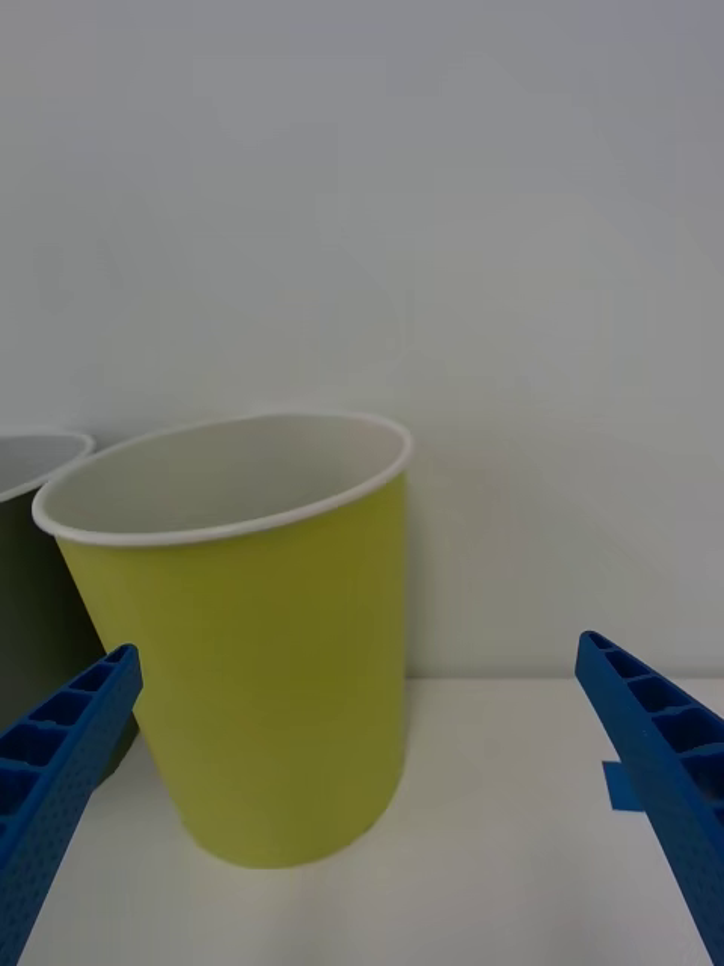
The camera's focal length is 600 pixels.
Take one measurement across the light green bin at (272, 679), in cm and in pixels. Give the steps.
Physical span ≈ 28.0 cm
Edges: (223, 423), (223, 859)
Span in the image = 859 - 423 = 436 px
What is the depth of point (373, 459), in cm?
38.2
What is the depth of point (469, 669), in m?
0.485
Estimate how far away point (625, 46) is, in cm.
33.0
